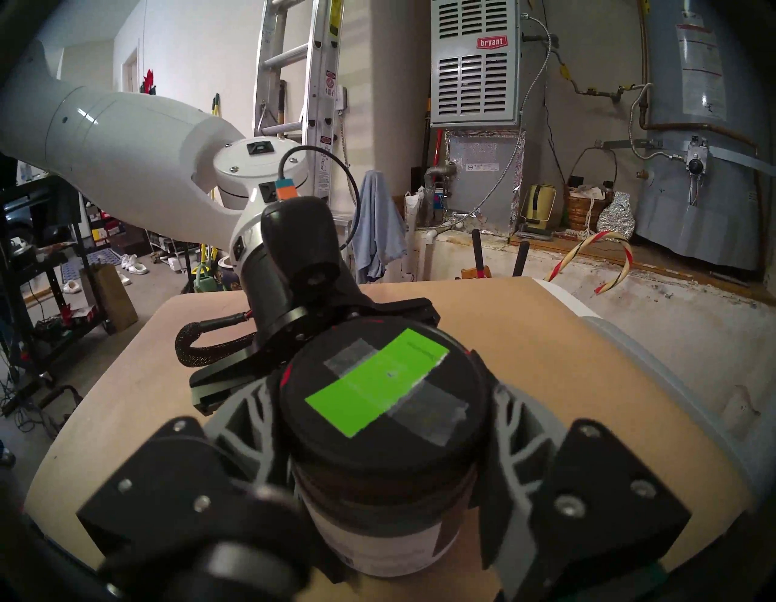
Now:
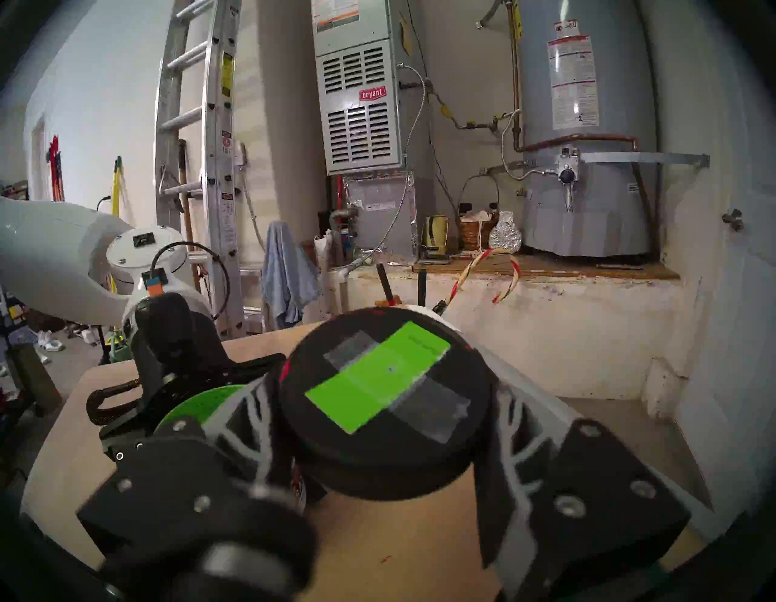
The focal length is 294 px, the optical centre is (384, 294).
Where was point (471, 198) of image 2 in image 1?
[584, 171]
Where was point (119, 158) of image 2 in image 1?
[217, 96]
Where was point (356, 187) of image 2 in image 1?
[458, 143]
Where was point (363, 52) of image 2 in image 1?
[484, 0]
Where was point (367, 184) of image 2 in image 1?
[471, 141]
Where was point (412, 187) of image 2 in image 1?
[522, 150]
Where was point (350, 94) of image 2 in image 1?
[466, 41]
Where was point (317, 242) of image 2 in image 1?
[408, 198]
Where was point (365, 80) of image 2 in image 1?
[485, 28]
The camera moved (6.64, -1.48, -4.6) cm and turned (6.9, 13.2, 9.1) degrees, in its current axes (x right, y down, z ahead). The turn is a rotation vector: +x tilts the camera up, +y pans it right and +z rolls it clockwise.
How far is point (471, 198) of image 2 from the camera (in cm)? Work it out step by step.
In image 1: (584, 171)
Lens distortion: too large to triangulate
Depth by eye ≈ 165.5 cm
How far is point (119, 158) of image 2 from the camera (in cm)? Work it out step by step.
In image 1: (217, 96)
Lens distortion: too large to triangulate
Depth by eye ≈ 168.4 cm
